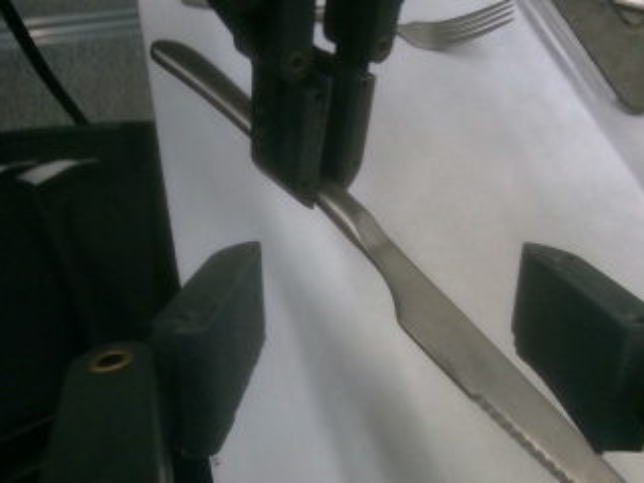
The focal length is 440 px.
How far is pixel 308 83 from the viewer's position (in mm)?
114

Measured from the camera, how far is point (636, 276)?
0.202m

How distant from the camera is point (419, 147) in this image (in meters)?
0.226

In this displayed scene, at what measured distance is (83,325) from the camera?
209 mm

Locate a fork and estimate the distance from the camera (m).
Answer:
(457, 25), 0.261 m

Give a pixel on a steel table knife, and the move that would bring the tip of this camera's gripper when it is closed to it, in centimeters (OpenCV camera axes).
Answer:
(447, 333), offset (1.8, 1.8, 0.4)

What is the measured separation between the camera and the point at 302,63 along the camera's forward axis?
0.107 meters

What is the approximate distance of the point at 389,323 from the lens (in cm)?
18.4

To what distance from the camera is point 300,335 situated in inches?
7.07

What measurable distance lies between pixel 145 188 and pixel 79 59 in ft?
3.109

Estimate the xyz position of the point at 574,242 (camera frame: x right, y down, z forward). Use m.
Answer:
(0.125, 0.000, 0.208)

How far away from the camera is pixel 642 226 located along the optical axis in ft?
0.705

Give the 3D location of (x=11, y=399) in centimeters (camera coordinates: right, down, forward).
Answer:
(-11.8, 6.0, 17.4)

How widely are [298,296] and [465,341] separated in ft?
0.283

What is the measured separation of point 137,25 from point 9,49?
0.284 meters

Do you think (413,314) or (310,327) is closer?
(413,314)

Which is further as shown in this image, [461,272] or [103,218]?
[103,218]

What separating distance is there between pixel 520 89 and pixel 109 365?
0.260 meters

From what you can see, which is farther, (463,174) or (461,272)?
(463,174)
